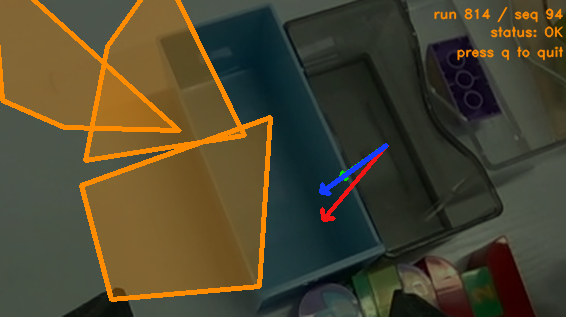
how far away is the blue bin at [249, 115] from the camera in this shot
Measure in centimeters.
41.7 cm
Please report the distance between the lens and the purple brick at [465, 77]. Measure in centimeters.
42.2 cm
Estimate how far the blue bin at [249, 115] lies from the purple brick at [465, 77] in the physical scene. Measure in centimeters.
15.4 cm
